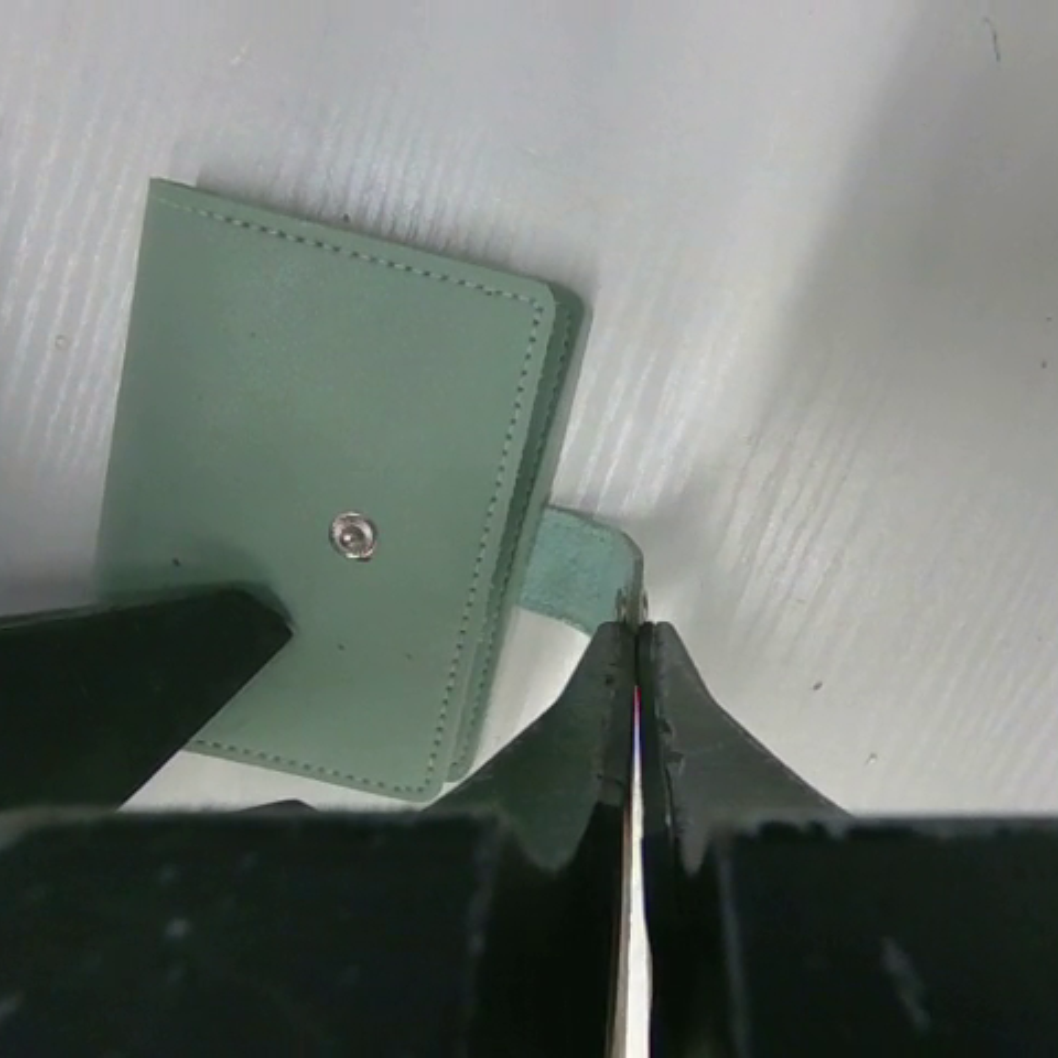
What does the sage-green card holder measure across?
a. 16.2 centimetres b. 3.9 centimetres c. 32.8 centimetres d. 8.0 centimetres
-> d
